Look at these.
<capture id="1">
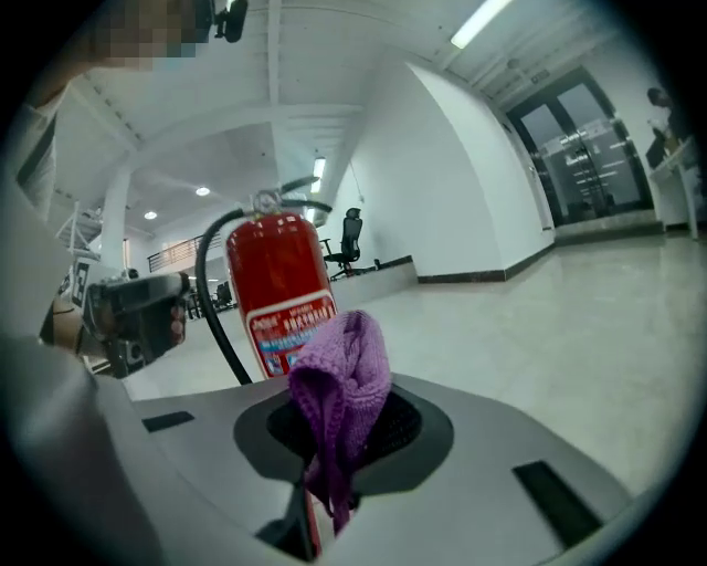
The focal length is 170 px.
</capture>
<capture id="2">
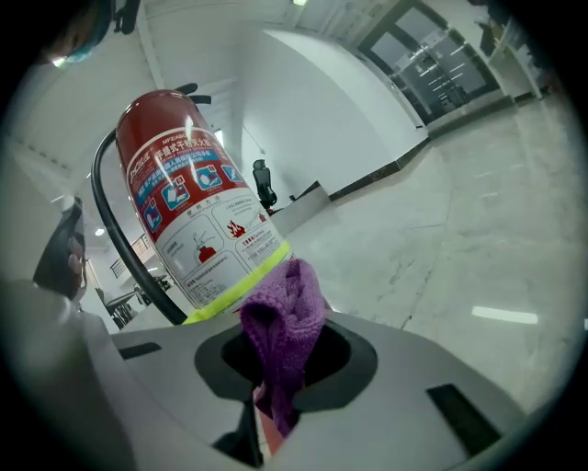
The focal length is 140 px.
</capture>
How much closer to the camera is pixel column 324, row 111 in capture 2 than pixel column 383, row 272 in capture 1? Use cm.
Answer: 71 cm.
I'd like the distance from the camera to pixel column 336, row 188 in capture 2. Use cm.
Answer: Approximately 164 cm.
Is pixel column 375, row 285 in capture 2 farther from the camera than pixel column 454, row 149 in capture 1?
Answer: No.
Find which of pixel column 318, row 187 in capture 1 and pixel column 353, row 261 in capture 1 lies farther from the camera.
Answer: Pixel column 318, row 187 in capture 1.
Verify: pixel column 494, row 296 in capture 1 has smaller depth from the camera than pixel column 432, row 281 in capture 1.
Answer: Yes.
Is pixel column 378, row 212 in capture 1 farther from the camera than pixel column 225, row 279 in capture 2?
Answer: Yes.
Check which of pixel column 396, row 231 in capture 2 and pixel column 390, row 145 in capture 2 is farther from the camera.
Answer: Pixel column 390, row 145 in capture 2.
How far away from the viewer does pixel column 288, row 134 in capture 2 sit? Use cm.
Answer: Approximately 168 cm.
